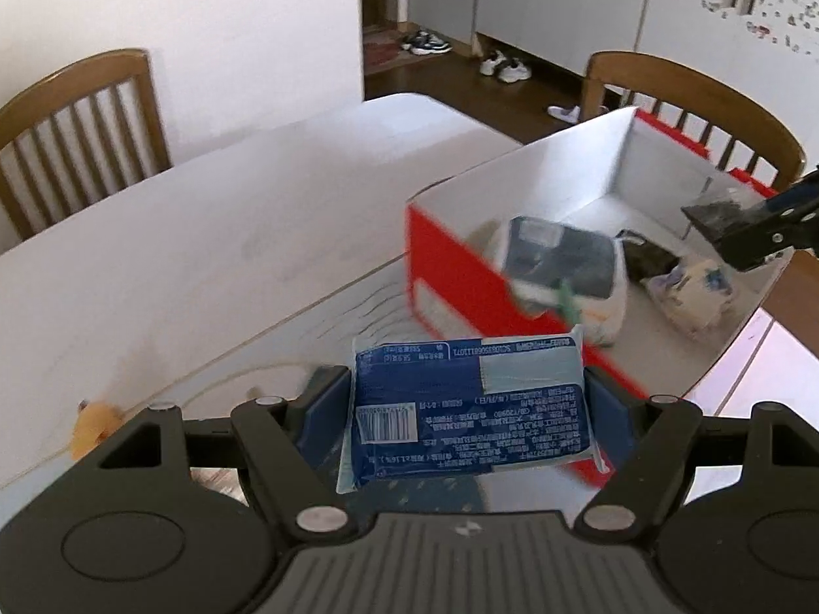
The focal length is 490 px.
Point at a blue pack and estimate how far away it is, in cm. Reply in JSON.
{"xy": [465, 405], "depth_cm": 12.6}
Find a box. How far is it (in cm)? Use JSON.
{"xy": [465, 274], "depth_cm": 29.5}
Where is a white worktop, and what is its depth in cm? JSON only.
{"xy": [178, 241], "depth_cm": 42.3}
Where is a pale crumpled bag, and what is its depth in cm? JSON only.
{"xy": [694, 293], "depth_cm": 35.5}
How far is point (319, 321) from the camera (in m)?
0.373
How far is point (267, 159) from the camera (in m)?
0.528
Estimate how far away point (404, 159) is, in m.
0.542
